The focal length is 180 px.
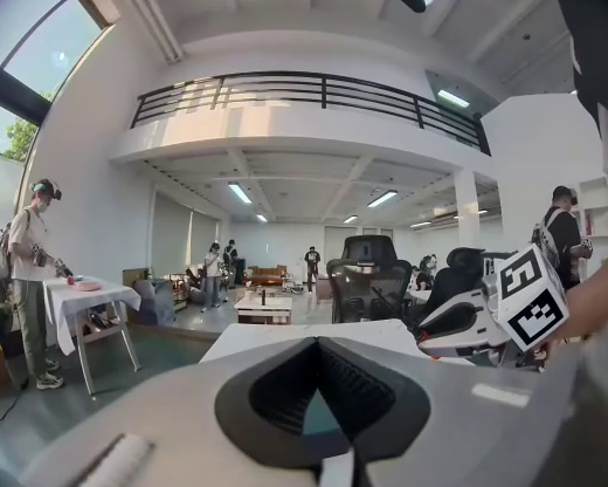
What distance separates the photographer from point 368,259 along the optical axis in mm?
971

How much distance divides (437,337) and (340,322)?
1102 millimetres

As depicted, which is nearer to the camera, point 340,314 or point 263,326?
point 263,326

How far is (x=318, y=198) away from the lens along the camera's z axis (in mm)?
4695

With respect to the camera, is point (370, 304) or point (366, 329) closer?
point (366, 329)

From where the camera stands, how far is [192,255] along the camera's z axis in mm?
4681

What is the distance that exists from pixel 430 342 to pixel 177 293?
514.5 centimetres

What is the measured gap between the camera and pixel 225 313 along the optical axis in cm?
368.4

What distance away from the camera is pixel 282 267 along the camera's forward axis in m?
4.850

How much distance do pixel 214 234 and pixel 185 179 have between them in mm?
2020

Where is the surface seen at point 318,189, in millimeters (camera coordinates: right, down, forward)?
(333, -1287, 4062)

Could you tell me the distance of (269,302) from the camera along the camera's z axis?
6.632ft

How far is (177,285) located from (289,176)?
150.77 inches

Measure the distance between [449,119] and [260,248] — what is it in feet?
17.238

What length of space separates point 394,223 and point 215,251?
480.7 centimetres

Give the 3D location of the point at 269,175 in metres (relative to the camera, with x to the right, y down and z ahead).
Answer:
(-0.716, -1.406, 3.504)

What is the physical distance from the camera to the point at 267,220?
15.989ft

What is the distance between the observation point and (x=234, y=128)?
1868 millimetres

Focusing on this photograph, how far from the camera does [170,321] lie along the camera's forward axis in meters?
2.855

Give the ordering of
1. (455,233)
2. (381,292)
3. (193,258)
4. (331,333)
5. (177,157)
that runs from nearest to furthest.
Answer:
1. (331,333)
2. (381,292)
3. (177,157)
4. (455,233)
5. (193,258)

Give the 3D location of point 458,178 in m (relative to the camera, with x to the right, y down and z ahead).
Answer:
(2.445, -1.082, 2.143)

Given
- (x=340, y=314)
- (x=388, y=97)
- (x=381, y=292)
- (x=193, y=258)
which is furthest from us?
(x=193, y=258)

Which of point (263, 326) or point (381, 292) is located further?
point (381, 292)
